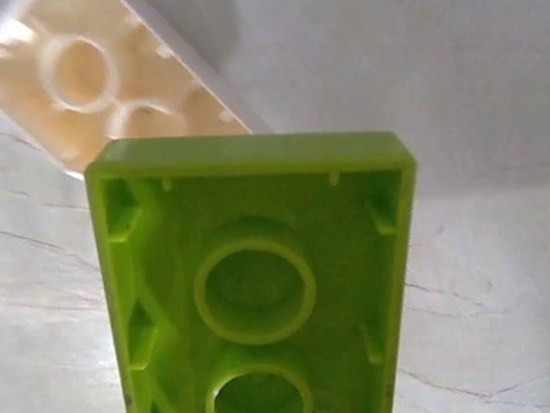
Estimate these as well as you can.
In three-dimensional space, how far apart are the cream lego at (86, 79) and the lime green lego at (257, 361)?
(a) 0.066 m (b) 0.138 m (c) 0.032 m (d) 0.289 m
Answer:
(a)
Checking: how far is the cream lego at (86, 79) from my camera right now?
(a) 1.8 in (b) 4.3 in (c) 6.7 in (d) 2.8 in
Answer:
(b)
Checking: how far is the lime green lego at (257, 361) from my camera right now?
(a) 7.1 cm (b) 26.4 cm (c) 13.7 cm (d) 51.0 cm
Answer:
(a)
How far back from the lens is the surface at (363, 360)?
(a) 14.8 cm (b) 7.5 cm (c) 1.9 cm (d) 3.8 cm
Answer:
(b)
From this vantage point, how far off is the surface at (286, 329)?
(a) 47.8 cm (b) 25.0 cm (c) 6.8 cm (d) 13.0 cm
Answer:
(c)
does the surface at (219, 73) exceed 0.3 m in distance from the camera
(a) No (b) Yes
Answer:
(a)
